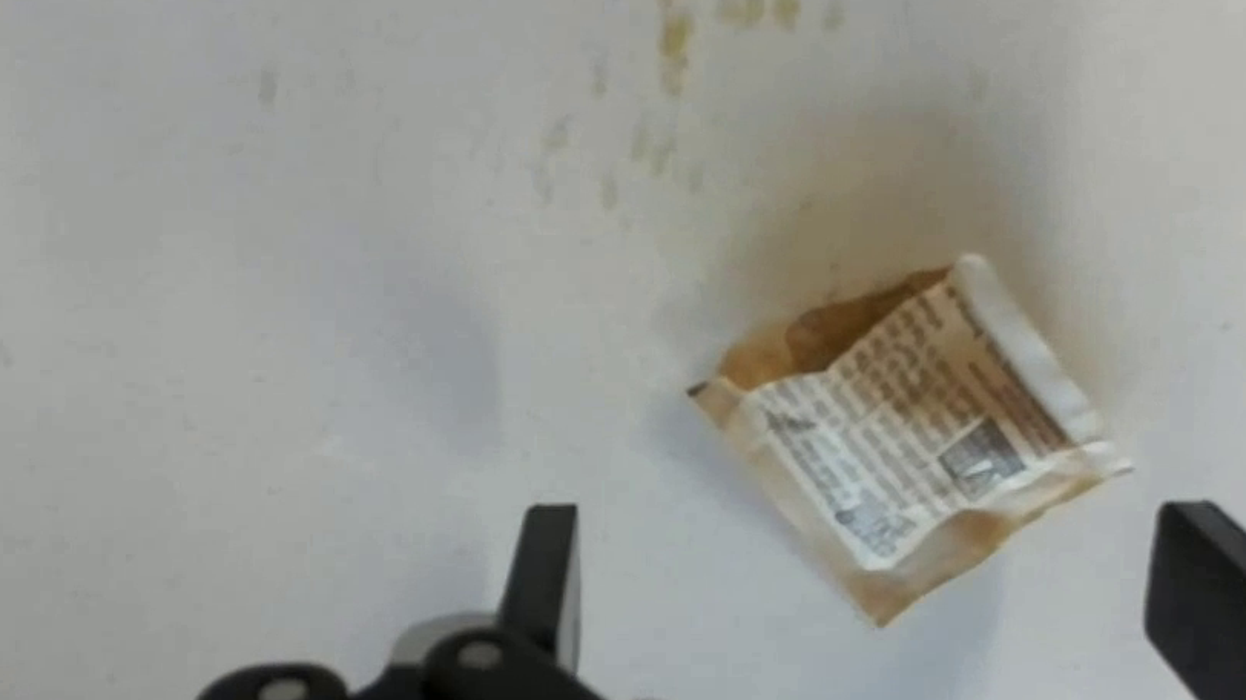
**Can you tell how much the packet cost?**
No, I can't tell its price from the photo.

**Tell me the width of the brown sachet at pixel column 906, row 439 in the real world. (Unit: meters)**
~0.048 m.

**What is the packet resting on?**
The packet is lying on a white surface with some stains.

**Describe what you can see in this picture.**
A crumpled brown and white packet with printed text lies on a stained white surface, with the dark fingers of my gripper at the bottom and right edges.

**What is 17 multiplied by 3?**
It's 51.

